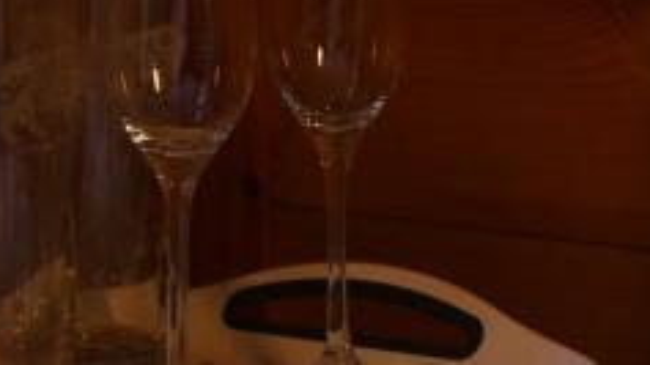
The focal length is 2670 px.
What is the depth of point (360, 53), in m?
1.051
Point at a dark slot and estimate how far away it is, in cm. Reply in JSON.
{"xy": [368, 316], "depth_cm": 134.5}
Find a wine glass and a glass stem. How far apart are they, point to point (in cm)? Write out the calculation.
Wine glass: at (176, 26), depth ≈ 100.3 cm
Glass stem: at (338, 237), depth ≈ 106.2 cm
Offset in the image plane ≈ 10.5 cm
Depth offset = 106.2 - 100.3 = 5.9 cm
Total distance = √(offset in the image plane² + depth offset²) = √(10.5² + 5.9²) = 12.0 cm
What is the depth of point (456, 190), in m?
1.328
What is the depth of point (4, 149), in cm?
99.1
